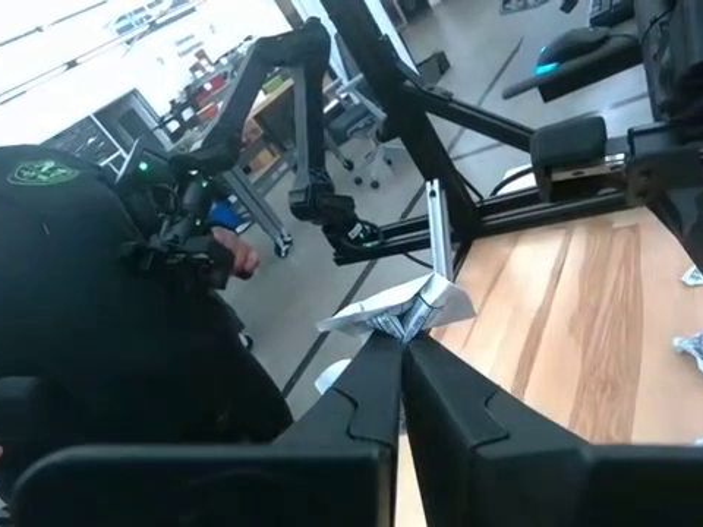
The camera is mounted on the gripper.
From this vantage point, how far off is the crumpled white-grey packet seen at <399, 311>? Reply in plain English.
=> The picture puts the crumpled white-grey packet seen at <399, 311> at a depth of 0.103 m.
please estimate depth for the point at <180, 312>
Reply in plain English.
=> From the lens, the point at <180, 312> is about 0.688 m away.
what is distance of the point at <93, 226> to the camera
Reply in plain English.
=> The z-distance from the camera to the point at <93, 226> is 0.626 m.
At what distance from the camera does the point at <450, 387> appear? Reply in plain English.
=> Seen from the camera, the point at <450, 387> lies at a depth of 0.075 m.
